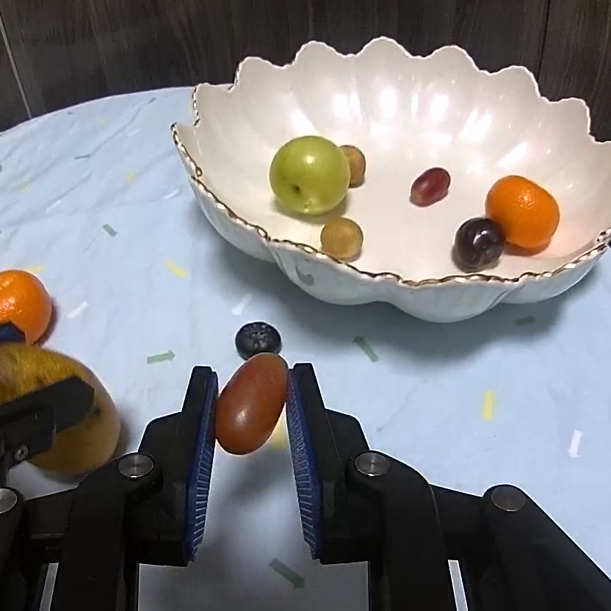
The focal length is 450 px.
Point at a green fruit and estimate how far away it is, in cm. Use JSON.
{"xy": [311, 170], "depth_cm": 25.1}
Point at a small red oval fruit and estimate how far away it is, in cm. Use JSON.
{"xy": [250, 405], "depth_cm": 10.8}
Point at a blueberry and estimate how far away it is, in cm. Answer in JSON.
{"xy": [253, 338], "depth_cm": 21.2}
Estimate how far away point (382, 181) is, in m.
0.299
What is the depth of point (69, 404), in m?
0.137
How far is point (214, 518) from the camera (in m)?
0.159
